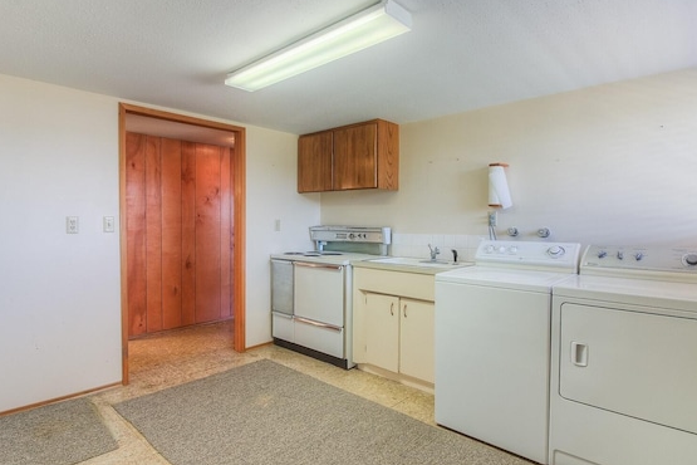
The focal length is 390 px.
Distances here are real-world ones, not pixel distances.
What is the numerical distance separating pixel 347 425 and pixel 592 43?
2.47m

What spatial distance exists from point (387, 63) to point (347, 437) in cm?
214

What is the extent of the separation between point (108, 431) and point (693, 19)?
3645 mm

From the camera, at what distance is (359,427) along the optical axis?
230 cm

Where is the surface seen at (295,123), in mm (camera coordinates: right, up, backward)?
(-496, 1016, -3680)

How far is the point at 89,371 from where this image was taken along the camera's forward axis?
2786mm

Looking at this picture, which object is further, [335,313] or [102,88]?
[335,313]

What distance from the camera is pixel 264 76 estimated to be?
2.34 m

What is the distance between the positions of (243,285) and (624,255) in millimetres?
3001

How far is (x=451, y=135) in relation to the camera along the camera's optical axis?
3278 mm

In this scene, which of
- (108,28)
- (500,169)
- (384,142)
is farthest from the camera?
(384,142)

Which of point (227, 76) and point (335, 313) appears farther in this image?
point (335, 313)

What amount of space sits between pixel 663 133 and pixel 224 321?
4554mm

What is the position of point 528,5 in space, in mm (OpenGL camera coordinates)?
(752, 950, -1665)

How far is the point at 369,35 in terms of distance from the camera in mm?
1796

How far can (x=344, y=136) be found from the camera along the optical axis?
368 cm

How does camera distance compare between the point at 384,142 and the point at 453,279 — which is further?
the point at 384,142

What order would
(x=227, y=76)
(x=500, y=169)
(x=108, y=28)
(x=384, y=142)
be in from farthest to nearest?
(x=384, y=142) → (x=500, y=169) → (x=227, y=76) → (x=108, y=28)

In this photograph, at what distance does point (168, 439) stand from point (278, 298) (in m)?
1.76

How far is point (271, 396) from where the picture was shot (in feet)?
8.90

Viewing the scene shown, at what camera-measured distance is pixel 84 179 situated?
9.09 ft

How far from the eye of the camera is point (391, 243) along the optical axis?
3.71m

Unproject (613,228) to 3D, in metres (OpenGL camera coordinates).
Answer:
(1.69, 0.03, -2.50)
